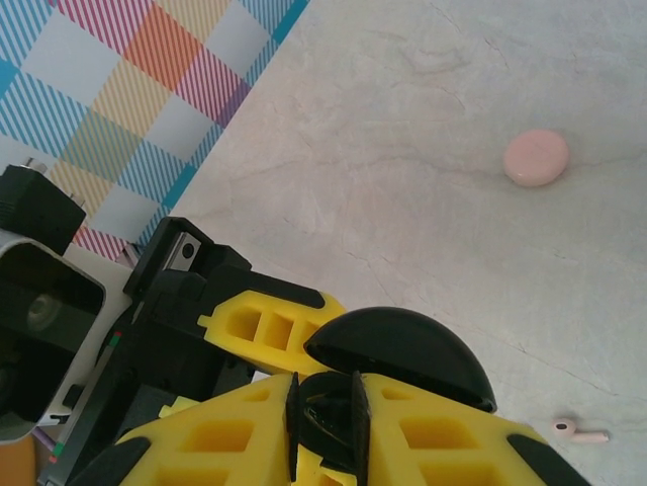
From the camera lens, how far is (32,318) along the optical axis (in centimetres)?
8.9

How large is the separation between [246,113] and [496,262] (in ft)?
1.463

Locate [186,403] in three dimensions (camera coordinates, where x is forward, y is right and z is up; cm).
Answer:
(11.3, -3.8, -4.5)

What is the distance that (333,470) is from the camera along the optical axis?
0.103m

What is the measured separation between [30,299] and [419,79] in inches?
17.63

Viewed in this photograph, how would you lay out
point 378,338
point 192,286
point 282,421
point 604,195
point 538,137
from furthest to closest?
point 538,137, point 604,195, point 192,286, point 378,338, point 282,421

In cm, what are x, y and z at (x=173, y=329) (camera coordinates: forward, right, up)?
(13.0, -4.8, -2.8)

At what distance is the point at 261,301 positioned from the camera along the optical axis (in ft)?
0.410

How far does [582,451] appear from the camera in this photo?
26.8 centimetres

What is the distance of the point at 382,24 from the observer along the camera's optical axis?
0.509m

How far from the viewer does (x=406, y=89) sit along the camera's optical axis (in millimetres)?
454

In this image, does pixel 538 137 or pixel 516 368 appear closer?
pixel 516 368

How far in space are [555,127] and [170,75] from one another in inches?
21.03

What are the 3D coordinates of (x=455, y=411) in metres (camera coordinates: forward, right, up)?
(0.069, 0.024, -0.029)

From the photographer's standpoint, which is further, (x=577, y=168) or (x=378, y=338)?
(x=577, y=168)

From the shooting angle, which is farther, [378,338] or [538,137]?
[538,137]

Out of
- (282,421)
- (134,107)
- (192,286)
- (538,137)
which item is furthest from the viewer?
(134,107)

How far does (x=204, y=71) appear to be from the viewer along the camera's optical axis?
25.16 inches

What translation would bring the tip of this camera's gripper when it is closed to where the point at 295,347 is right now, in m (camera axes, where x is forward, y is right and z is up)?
(0.026, -0.008, 0.004)

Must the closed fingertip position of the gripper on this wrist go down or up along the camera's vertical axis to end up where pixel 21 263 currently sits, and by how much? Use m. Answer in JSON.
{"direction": "up", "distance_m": 0.031}

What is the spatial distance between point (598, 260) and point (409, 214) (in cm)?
16.4

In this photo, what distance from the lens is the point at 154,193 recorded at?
69.1 centimetres

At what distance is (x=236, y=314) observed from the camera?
0.410ft

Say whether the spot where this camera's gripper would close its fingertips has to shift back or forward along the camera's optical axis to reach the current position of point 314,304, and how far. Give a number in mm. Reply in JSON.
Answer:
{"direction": "forward", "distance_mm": 31}

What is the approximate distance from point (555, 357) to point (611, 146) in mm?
175

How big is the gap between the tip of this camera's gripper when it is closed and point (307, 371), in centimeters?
2.3

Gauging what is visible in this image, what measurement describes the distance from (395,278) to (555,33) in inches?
10.89
